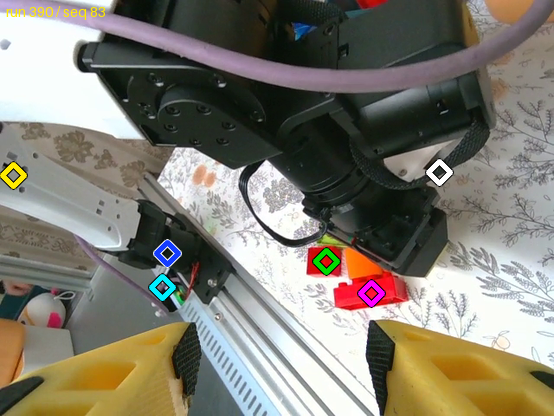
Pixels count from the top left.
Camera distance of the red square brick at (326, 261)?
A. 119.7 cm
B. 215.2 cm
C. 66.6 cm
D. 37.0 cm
D. 37.0 cm
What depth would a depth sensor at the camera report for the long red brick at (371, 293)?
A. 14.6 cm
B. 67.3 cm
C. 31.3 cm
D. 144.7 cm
C. 31.3 cm
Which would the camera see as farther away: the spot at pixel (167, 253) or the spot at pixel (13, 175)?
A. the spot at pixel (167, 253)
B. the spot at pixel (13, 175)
A. the spot at pixel (167, 253)
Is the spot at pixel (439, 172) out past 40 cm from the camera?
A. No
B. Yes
A. No
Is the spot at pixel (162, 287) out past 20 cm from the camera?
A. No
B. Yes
B. Yes
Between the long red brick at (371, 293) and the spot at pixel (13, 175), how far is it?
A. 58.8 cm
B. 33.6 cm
B. 33.6 cm
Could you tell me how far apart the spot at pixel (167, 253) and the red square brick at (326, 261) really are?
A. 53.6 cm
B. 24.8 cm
B. 24.8 cm
